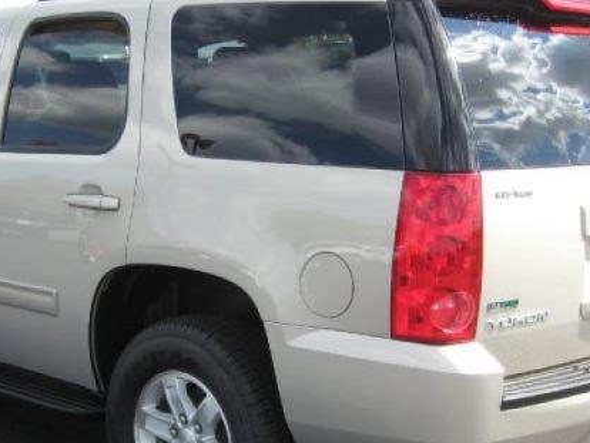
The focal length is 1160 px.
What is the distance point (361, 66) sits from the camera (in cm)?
370

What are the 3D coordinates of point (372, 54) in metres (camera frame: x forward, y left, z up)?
(3.68, -0.24, 0.52)

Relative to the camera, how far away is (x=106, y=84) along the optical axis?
4447mm

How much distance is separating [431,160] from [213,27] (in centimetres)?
109

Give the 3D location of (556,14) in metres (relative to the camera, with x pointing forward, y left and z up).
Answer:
(3.99, -0.88, 0.69)

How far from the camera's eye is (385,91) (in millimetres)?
3621

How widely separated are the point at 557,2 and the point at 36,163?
2035mm

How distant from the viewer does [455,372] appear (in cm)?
338

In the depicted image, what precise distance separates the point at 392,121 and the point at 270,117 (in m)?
0.48

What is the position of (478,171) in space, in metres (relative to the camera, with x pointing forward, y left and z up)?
(3.49, -0.54, 0.15)

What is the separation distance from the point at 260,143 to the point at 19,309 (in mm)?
1389

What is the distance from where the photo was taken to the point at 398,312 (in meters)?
3.45

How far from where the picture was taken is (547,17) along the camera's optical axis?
13.1 ft

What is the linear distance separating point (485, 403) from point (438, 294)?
1.15ft

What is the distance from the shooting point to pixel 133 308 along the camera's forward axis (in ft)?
14.6

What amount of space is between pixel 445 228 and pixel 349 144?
44 cm

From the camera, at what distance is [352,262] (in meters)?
3.54

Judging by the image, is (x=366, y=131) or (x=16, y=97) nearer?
(x=366, y=131)

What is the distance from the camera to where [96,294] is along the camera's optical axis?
4.29 metres

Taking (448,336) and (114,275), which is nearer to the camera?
(448,336)
